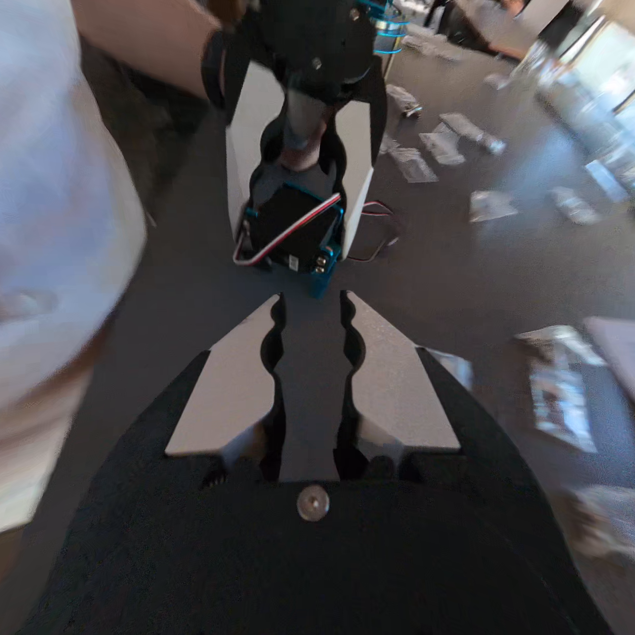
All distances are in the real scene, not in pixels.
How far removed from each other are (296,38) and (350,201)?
0.323 feet

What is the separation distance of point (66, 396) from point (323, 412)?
6.10 inches

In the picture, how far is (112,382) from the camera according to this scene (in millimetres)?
152

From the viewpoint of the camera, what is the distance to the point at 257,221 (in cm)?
15.2

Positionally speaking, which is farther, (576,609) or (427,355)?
(427,355)

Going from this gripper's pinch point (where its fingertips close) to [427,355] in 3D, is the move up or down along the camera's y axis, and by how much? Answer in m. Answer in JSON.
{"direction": "down", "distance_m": 0.026}

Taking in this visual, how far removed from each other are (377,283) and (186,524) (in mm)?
202

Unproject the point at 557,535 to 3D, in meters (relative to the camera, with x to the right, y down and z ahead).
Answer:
(0.044, 0.040, 0.049)

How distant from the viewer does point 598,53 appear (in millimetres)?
3288

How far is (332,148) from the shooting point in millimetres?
182

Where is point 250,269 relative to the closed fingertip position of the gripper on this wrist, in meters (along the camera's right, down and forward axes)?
(-0.050, -0.024, 0.054)

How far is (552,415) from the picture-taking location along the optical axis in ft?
0.628

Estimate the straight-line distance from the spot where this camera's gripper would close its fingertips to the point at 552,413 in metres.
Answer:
0.194

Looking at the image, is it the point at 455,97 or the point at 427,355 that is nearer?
the point at 427,355

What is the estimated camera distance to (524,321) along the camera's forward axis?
235mm

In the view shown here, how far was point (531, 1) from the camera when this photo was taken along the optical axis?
9.512 ft

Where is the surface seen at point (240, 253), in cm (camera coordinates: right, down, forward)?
(-4.6, -3.8, 15.9)

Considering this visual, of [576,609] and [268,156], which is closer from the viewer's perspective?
[576,609]

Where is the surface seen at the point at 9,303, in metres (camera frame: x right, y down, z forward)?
(-0.139, -0.006, 0.120)

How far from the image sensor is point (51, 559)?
0.377ft

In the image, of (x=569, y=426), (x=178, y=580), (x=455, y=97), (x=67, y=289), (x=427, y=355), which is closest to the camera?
(x=178, y=580)

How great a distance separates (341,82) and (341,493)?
21.8cm

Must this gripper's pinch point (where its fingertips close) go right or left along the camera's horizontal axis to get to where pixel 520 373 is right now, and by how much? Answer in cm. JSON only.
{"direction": "right", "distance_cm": 15.9}

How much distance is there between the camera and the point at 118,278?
169 millimetres

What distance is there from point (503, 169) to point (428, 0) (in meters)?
5.310

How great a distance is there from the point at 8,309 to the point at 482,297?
312 millimetres

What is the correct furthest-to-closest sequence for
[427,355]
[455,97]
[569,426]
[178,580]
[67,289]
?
[455,97]
[569,426]
[67,289]
[427,355]
[178,580]
